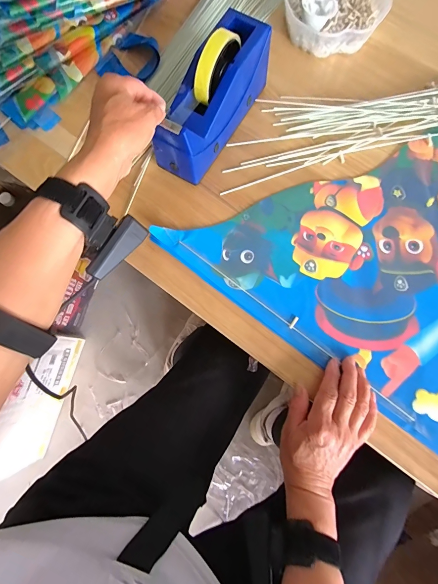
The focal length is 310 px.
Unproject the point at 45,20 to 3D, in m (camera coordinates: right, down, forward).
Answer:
(-0.254, -0.398, 0.440)

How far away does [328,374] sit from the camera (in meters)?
0.379

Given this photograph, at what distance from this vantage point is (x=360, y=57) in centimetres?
49.9

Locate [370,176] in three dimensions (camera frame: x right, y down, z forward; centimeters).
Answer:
(21.5, -16.5, 44.2)

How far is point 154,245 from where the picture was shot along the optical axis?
1.391 ft

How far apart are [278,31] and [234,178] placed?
0.278 meters

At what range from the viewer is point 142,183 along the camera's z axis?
0.442 m

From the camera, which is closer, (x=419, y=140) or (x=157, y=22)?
(x=419, y=140)

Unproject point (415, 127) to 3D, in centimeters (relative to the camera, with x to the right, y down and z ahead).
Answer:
(28.2, -23.7, 44.4)

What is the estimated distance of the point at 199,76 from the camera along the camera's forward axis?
357 mm

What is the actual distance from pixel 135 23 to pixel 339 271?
20.22 inches

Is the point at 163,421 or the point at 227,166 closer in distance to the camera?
the point at 163,421

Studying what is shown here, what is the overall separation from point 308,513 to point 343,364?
6.34 inches

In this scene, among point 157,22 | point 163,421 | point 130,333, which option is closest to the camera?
point 163,421

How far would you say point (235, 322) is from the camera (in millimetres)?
410

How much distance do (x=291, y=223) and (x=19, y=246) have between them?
324 mm

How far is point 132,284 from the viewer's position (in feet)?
2.990

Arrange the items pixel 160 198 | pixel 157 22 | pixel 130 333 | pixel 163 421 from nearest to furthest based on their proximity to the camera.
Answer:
pixel 163 421 → pixel 160 198 → pixel 157 22 → pixel 130 333

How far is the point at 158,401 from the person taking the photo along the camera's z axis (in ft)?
1.345

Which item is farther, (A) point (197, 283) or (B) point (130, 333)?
(B) point (130, 333)

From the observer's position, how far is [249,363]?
400mm

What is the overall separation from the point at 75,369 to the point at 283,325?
704mm

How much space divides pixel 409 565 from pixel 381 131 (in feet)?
2.059
